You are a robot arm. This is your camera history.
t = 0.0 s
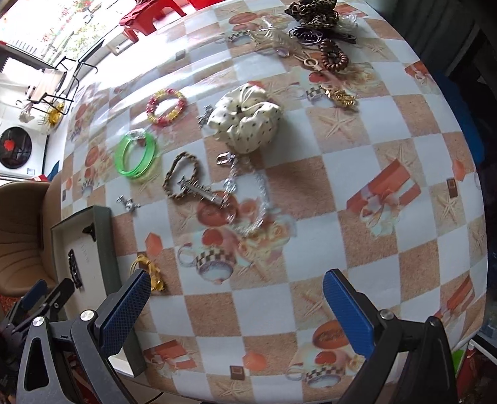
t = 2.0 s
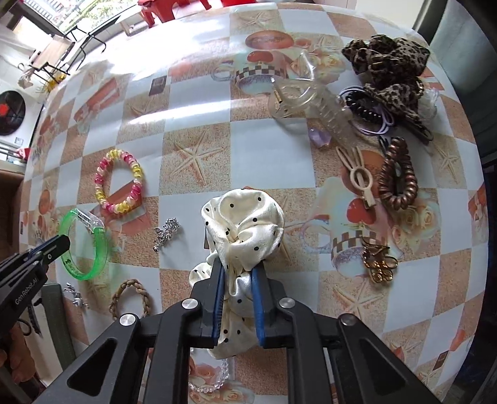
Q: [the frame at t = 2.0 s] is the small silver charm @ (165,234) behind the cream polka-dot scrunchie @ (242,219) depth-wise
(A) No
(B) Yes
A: B
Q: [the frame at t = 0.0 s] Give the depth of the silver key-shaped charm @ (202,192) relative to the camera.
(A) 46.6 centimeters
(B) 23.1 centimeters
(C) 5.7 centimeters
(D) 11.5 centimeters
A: B
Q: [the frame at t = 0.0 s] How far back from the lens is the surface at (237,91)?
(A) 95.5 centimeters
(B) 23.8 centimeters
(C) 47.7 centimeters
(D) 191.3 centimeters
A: B
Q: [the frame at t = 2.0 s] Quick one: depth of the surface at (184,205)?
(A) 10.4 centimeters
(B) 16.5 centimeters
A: B
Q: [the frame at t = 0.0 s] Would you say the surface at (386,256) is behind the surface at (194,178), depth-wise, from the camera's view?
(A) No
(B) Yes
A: A
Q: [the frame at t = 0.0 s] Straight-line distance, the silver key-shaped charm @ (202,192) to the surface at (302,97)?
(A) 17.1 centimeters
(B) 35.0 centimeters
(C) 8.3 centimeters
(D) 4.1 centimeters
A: A
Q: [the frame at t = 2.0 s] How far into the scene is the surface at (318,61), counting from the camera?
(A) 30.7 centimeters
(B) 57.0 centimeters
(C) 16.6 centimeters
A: C
